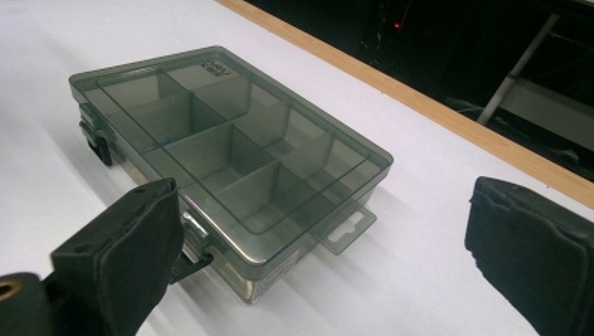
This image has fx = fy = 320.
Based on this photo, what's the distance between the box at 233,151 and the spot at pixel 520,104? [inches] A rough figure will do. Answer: Just about 62in.
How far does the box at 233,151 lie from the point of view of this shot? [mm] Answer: About 241mm from the camera.
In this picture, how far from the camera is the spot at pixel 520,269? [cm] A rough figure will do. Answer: I'd say 7cm.
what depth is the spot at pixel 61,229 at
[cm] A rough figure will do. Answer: It's about 19cm away.
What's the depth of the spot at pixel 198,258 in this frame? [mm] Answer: Roughly 165mm from the viewpoint.
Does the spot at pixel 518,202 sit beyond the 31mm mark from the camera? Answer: yes
